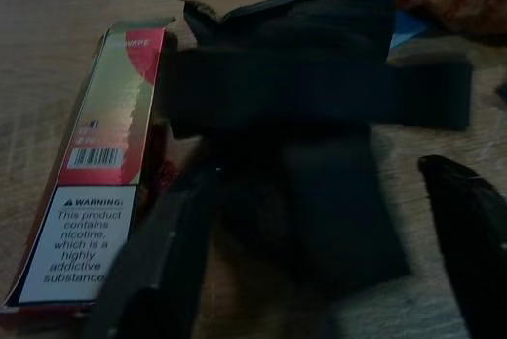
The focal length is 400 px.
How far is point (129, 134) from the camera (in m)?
0.15
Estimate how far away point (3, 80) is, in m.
0.20
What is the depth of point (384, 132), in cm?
19.1
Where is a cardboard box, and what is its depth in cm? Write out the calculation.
Location: (99, 189)
Opposite edges: (55, 161), (151, 198)
Span in the image = sqrt((151 - 55)^2 + (198 - 161)^2) = 103 px
Physical span: about 3.7 cm
Distance = focal length * physical span / span in the image = 400 * 3.7 / 103 = 14.4 cm
